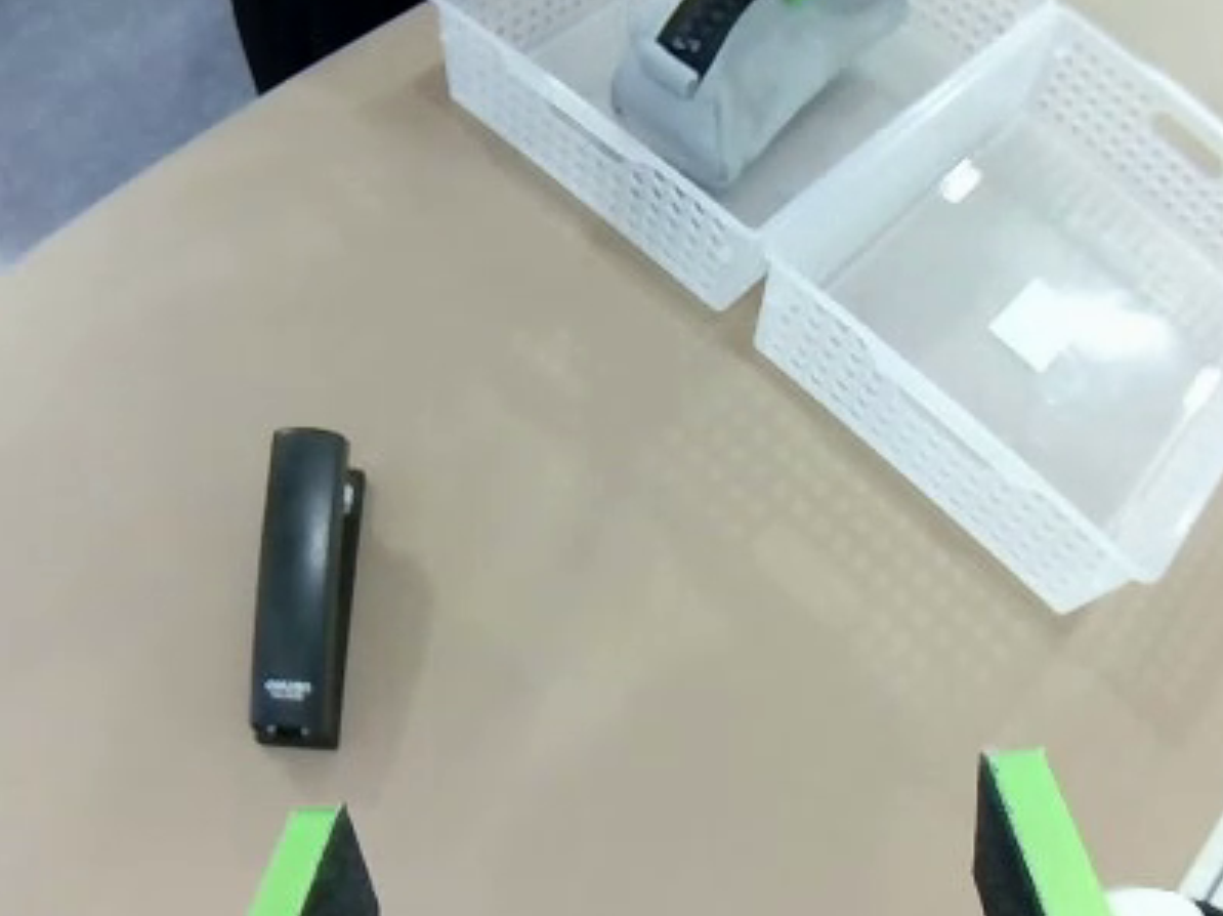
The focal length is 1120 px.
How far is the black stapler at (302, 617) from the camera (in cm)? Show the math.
True size ≈ 11.8 cm
Edges: (289, 746), (322, 431)
Apparent size = √((322 − 289)² + (746 − 431)²) = 317 px
Depth = focal length × true size / apparent size = 1120 × 11.8 / 317 = 41.7 cm
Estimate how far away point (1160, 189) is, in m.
0.58
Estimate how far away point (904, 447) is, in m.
0.48
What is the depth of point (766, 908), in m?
0.41
